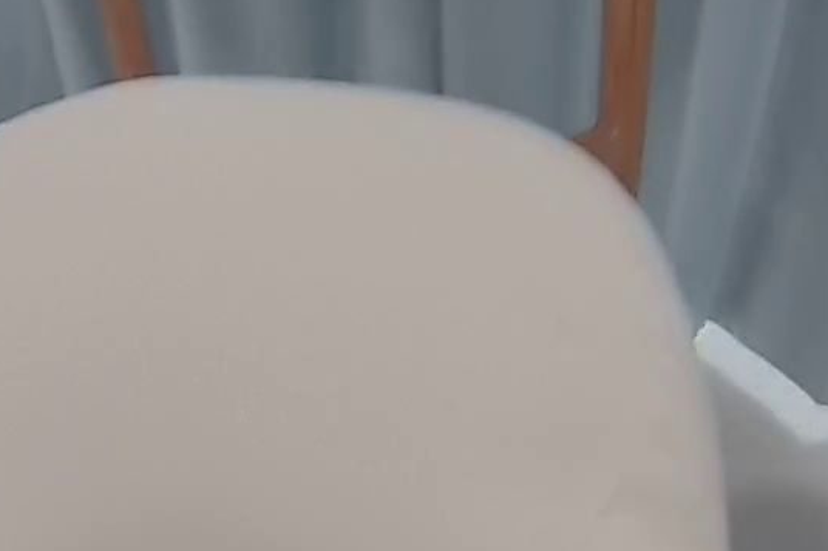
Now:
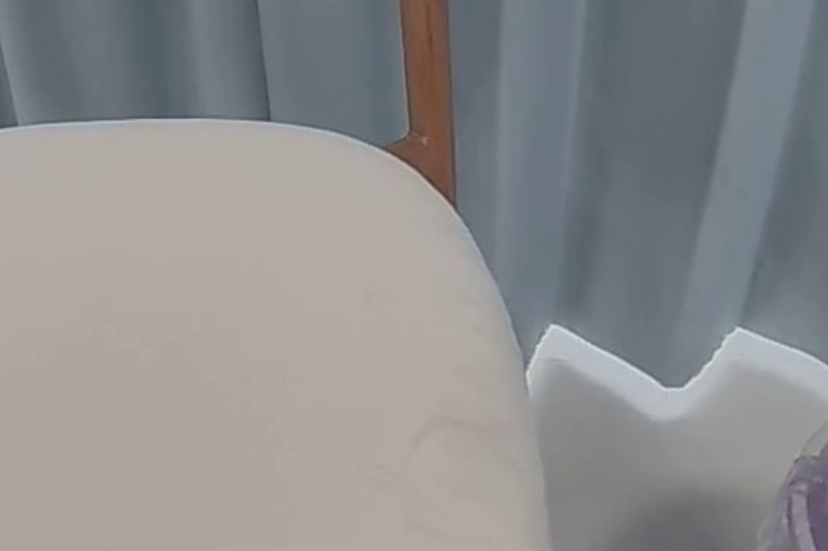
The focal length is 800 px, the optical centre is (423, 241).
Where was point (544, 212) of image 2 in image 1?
[717, 210]
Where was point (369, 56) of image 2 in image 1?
[556, 32]
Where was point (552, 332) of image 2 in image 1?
[706, 332]
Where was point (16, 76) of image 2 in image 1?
[181, 18]
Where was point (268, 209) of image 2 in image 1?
[448, 206]
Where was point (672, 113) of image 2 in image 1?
out of view
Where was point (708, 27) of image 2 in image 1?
out of view
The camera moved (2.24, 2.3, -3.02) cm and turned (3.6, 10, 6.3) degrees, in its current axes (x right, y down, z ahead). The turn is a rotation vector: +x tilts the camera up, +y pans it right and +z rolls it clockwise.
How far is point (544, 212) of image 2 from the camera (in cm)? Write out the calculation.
In image 1: (717, 210)
Lens distortion: too large to triangulate
Depth ≈ 76.6 cm
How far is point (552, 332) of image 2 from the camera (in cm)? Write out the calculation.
In image 1: (706, 332)
Lens distortion: too large to triangulate
Depth ≈ 91.4 cm
